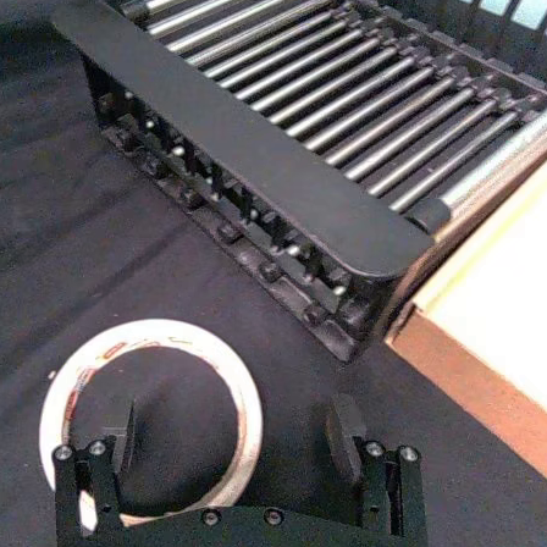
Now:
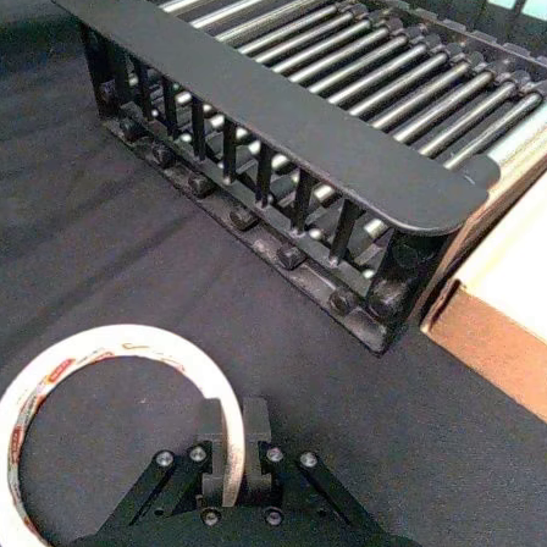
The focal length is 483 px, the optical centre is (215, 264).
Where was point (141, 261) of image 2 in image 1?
[134, 270]
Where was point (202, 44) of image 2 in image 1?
[189, 79]
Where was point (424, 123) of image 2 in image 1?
[406, 139]
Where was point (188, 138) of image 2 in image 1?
[180, 151]
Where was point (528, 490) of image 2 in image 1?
[465, 488]
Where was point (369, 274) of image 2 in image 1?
[339, 291]
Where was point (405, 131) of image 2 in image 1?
[387, 147]
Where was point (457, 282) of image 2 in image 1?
[414, 306]
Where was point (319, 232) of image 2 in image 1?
[297, 248]
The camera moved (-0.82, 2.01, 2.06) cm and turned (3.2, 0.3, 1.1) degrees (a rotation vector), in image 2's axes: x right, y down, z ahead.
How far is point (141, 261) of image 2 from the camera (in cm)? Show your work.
Match in image 1: (134, 270)
Lens distortion: small
Corrected for the turn = (134, 270) rotated by (-3.2, -0.3, -1.1) degrees = (132, 299)
Disparity in y = 299 - 261 = 38 px
Pixels from centre = 299 - 264 = 35 px
Depth = (focal length × move down - pixels from centre × move ahead) / disparity = (483 × 2.01 - 35 × 2.06) / 38 = (970.83 - 72.1) / 38 = 898.73 / 38 = 23.7 cm
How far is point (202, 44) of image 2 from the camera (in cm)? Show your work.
Match in image 1: (189, 79)
Lens distortion: small
Corrected for the turn = (189, 79) rotated by (-3.2, -0.3, -1.1) degrees = (184, 110)
Disparity in y = 110 - 44 = 66 px
Pixels from centre = 110 - 264 = -154 px
Depth = (focal length × move down - pixels from centre × move ahead) / disparity = (483 × 2.01 - (-154) × 2.06) / 66 = (970.83 - (-317.24)) / 66 = 1288.07 / 66 = 19.5 cm
